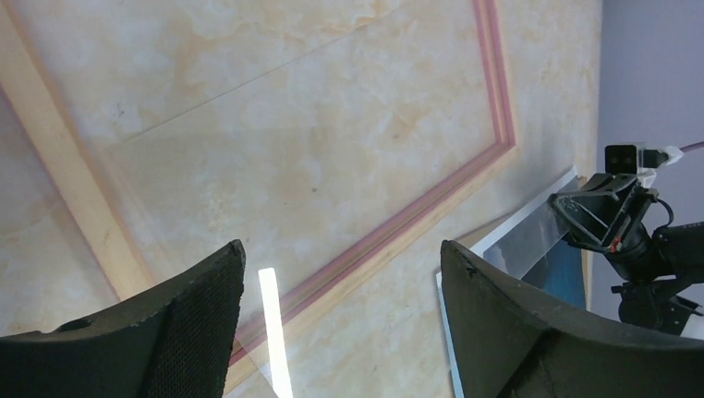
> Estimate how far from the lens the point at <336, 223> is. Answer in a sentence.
The camera is 317 mm from the point at <336, 223>.
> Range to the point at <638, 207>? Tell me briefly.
Looks like 469 mm.
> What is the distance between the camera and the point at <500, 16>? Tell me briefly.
431 mm, roughly.
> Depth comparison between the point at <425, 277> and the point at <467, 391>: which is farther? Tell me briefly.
The point at <425, 277>, I'd say.
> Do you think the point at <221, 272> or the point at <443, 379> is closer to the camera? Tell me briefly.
The point at <221, 272>, it seems.
